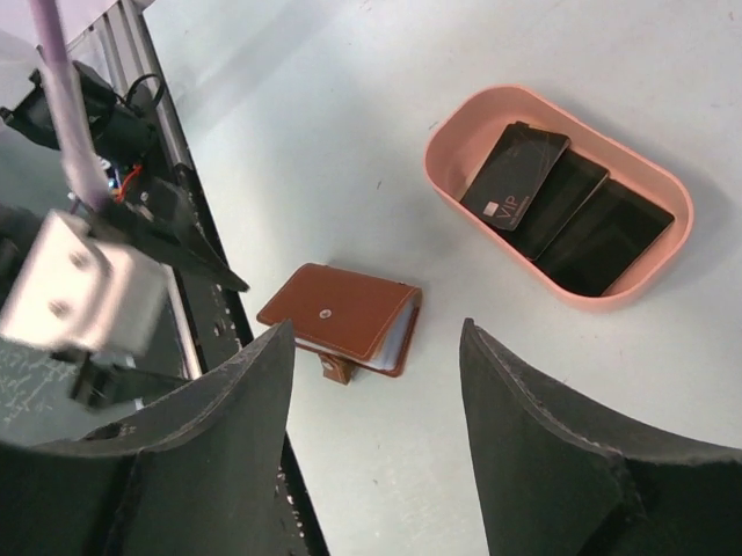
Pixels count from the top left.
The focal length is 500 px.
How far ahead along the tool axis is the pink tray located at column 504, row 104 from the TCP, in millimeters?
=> 272 millimeters
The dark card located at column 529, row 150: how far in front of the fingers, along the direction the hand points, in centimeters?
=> 23.8 centimeters
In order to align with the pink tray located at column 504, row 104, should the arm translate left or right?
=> Right
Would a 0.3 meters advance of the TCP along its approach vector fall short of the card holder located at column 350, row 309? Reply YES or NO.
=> NO
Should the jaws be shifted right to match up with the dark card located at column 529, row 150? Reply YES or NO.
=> YES
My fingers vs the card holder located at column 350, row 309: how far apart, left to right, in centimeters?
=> Left 2.1 centimeters
